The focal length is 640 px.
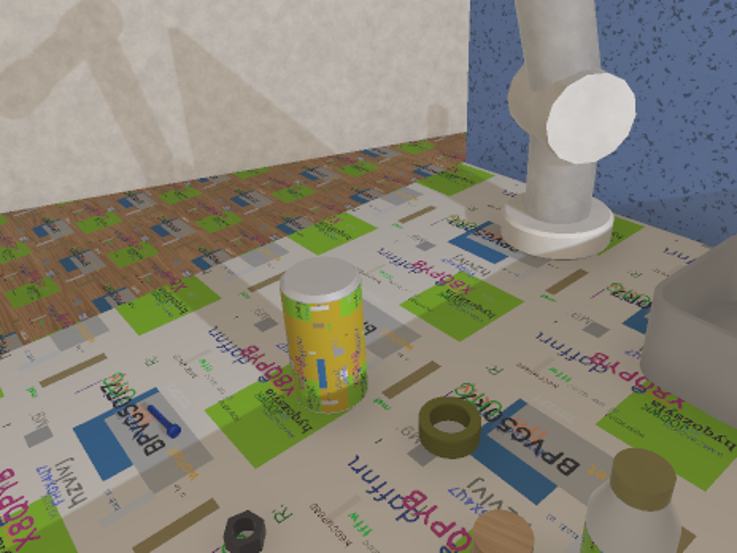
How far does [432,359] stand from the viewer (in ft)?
2.00

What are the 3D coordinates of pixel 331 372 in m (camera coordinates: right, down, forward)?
(-0.031, 0.078, 0.526)

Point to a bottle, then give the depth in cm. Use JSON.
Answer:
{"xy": [628, 542], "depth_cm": 34.8}

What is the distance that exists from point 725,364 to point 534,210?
297mm

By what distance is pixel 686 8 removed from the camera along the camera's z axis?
0.69 m

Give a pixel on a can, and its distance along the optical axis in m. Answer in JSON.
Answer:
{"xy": [324, 334], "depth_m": 0.505}

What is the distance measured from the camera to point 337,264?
1.727 ft

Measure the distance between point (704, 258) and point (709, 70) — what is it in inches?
9.47

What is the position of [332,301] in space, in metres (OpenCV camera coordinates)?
(-0.028, 0.019, 0.490)

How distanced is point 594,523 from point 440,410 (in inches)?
7.36

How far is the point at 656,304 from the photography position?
543 millimetres

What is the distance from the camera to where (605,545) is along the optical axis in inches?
14.06

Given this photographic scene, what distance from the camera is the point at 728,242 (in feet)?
2.01

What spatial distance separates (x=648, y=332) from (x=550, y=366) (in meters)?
0.09

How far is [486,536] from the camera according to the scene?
40.8 cm

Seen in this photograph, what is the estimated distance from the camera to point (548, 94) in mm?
662
